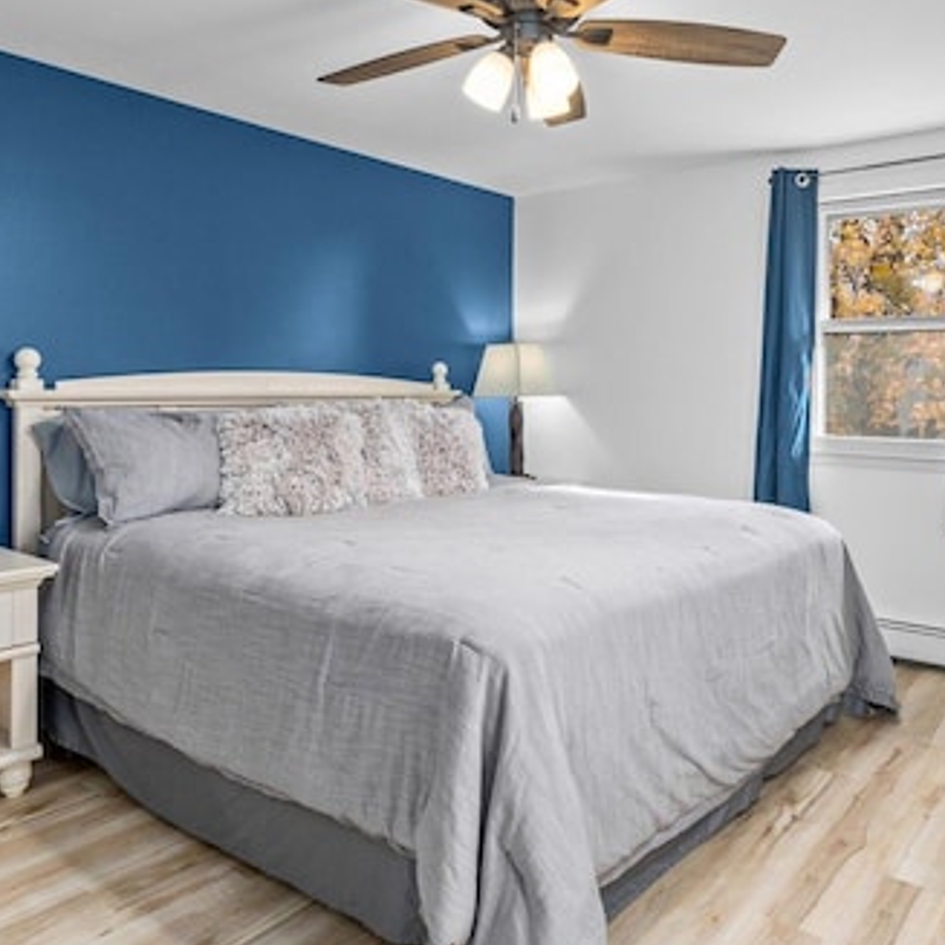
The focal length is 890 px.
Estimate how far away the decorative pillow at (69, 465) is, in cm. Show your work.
Opposite edges: (47, 418), (84, 516)
Real span ≈ 34.0 cm
Span in pixels = √((84 − 47)² + (516 − 418)²) = 105 px
Depth = focal length × real span / span in pixels = 890 × 34.0 / 105 = 288.2 cm
